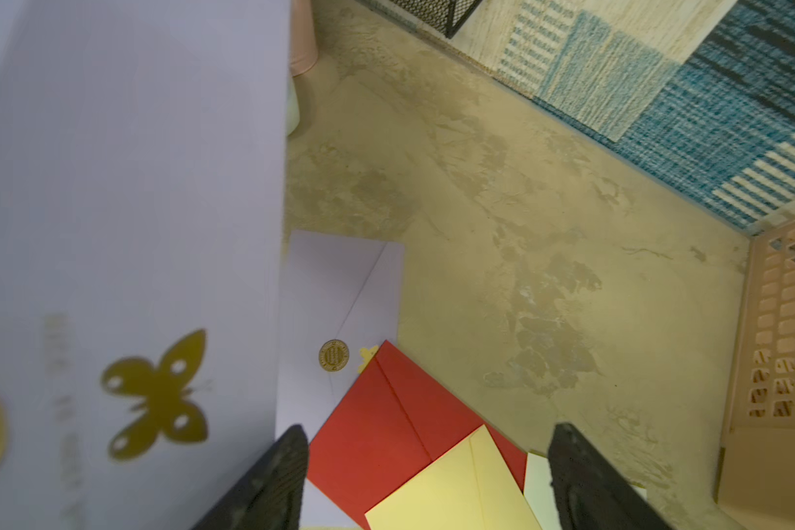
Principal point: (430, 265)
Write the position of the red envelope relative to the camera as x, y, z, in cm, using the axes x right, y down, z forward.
(-2.6, 12.1, 27.3)
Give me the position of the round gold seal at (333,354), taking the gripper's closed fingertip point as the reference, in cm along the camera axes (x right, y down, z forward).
(-8.4, 2.3, 18.9)
